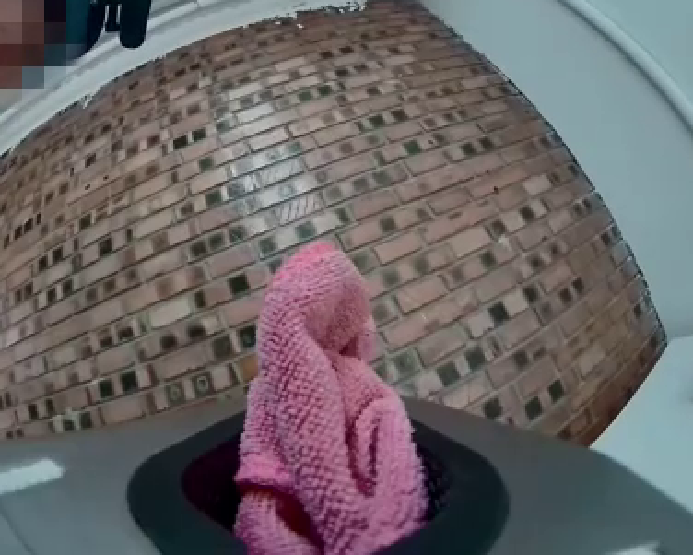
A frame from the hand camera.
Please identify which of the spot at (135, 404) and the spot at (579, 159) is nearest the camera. the spot at (135, 404)
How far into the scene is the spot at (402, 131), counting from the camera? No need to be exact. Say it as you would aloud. seventy-four centimetres
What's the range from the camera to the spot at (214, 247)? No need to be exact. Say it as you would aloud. sixty-three centimetres
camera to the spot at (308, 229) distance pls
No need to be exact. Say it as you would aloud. sixty-five centimetres
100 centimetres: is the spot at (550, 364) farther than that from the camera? nope
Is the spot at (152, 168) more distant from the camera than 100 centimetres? nope
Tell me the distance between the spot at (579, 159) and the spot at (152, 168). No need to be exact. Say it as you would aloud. one hundred thirty-eight centimetres
